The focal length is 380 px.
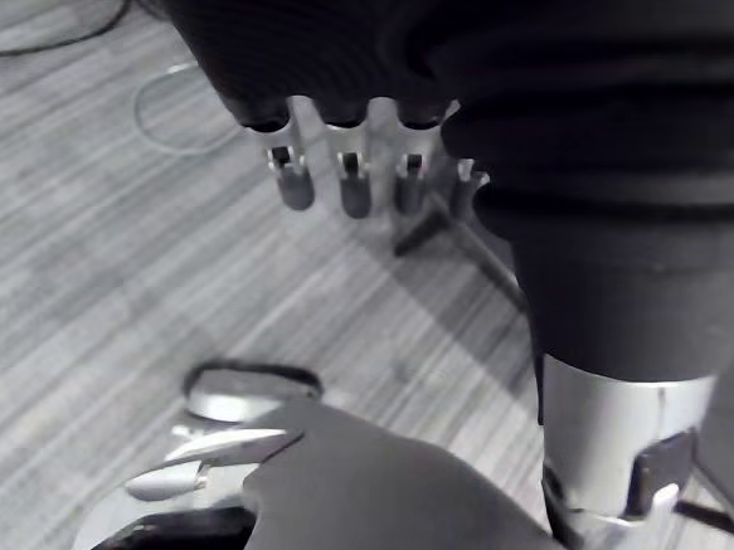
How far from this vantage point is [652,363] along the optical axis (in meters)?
0.05

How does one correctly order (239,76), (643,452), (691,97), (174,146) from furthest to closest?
(174,146) → (239,76) → (643,452) → (691,97)

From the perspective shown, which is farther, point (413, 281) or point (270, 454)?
point (413, 281)

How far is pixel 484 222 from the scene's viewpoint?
0.06m

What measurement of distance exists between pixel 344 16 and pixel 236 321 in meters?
0.59

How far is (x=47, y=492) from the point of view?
47.9cm

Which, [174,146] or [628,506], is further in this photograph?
[174,146]

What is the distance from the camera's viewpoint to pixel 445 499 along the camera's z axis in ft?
0.26

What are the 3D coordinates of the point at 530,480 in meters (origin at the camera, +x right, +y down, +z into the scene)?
(0.307, 0.386, 0.701)

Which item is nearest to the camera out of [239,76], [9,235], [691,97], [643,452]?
[691,97]

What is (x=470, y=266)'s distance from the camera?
2.521ft

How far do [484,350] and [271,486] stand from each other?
2.286 feet

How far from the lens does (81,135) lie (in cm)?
60.6

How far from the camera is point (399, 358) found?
67.5 cm

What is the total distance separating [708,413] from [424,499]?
503mm

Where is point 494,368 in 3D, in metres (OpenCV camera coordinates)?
(0.248, 0.182, 0.732)

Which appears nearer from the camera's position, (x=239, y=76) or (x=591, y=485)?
(x=591, y=485)

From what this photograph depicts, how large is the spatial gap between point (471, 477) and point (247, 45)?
4.33 inches

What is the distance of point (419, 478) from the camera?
85 mm

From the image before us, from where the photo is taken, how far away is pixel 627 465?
0.06m

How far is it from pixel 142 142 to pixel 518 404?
32.26 inches

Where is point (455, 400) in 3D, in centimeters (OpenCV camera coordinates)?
(16.1, 23.1, 68.9)
